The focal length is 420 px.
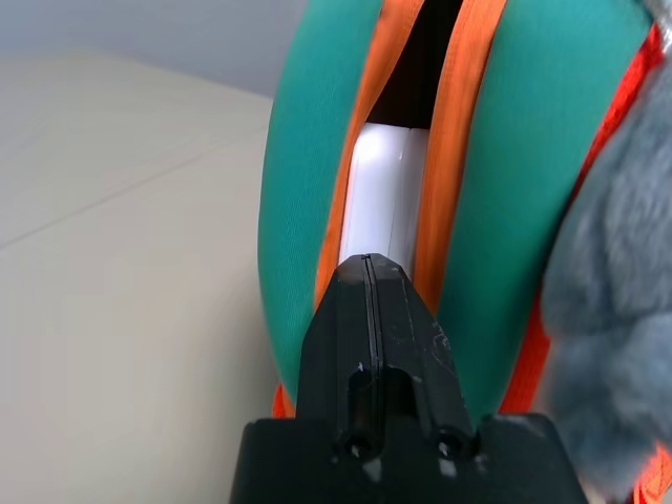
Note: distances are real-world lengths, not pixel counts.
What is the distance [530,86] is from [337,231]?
0.065 metres

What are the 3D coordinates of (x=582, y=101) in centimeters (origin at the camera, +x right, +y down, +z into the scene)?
(6.5, -4.0, 10.8)

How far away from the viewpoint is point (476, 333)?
0.111 metres

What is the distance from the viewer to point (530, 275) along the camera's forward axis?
0.107 meters

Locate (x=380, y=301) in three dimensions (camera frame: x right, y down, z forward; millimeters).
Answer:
(10, 11, 96)

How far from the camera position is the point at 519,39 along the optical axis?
110 mm

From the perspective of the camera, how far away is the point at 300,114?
11.8 centimetres

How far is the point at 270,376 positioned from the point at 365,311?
19.6cm

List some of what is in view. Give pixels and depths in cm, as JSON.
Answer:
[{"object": "pencil case", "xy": [387, 195], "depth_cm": 12.0}]

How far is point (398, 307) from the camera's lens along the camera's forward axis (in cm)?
9.4

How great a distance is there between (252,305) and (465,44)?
24.8 centimetres

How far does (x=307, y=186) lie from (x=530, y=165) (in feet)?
0.203

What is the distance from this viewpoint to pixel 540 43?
4.28 inches

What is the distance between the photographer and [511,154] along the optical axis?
0.373 feet

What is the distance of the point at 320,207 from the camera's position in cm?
11.6
